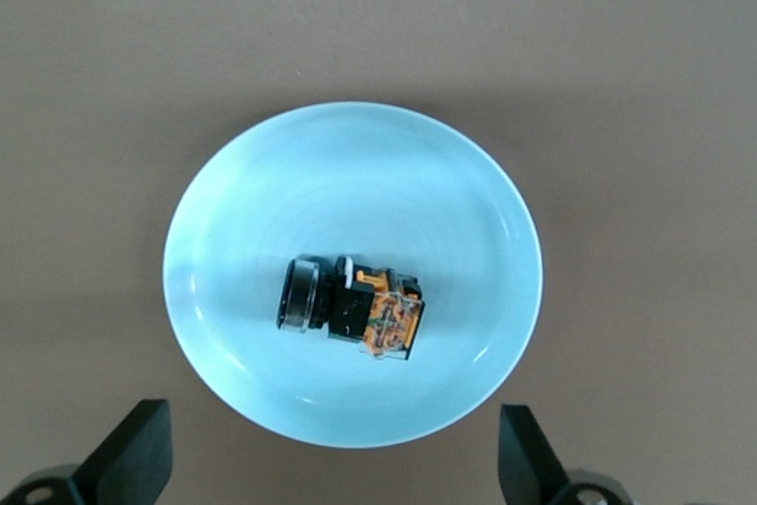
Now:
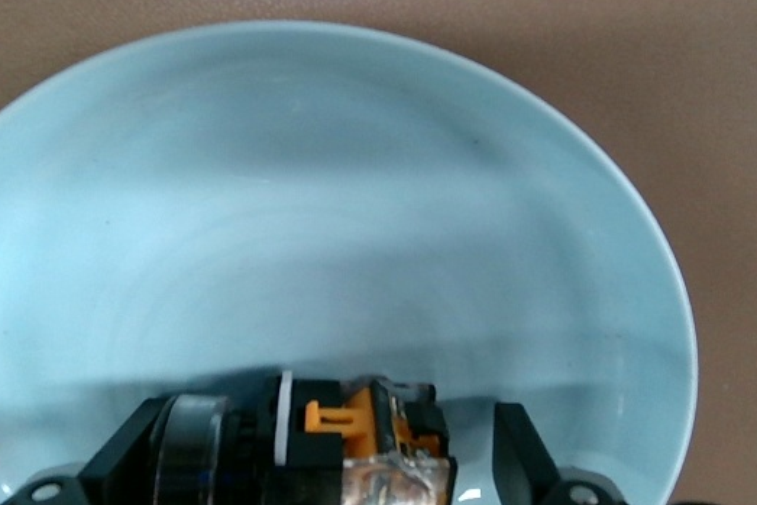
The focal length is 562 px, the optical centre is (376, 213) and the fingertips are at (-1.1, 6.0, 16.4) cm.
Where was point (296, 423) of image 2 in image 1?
[354, 276]
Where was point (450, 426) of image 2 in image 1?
[424, 292]
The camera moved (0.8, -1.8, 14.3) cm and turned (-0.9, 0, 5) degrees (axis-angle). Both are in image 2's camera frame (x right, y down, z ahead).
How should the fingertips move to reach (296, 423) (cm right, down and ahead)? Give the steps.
Match in image 1: (354, 276)
Lens distortion: small
Corrected for the turn = (354, 276) rotated by (0.9, 0, -5) degrees = (359, 269)
Parallax in y = 269 - 423 = -154 px
Pixels from centre = 269 - 213 = 56 px
Depth = (focal length * move down - pixels from centre * move ahead) / parallax = (562 * (-1.8) - 56 * 14.3) / (-154) = (-1011.6 - 800.8) / (-154) = -1812.4 / (-154) = 11.8 cm
Right of the camera = (x - centre x) * depth / focal length = (296 - 376) * 11.8 / 562 = -1.7 cm
Down from the camera = (y - centre y) * depth / focal length = (423 - 213) * 11.8 / 562 = 4.4 cm
From the fingertips = (right, down, depth) - fingertips = (-1.7, 4.4, 11.8) - (-1.1, 6.0, 16.4) = (-0.6, -1.6, -4.6) cm
If I closed now, would that point be between the fingertips? no
